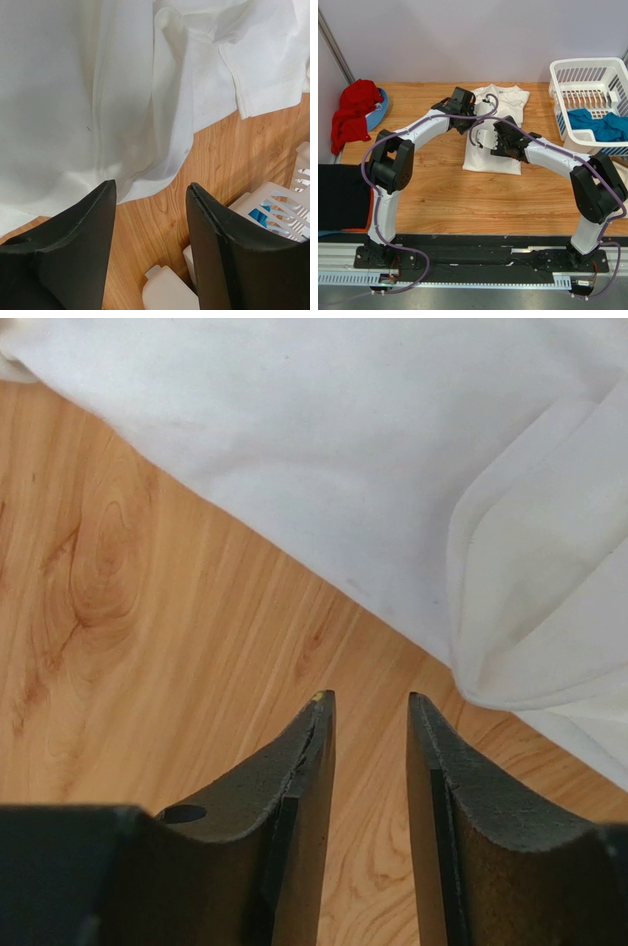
**To get my fingers lined up with the white folds at (620, 515), which way and how far do I move sideways? [centimetres] No need to be exact. Don't use digits.**
Right: six centimetres.

**Tell me the along-axis distance from the gripper's tips to the white folds at (620, 515). [centimetres] No need to be exact. Don't use digits.**
Four centimetres.

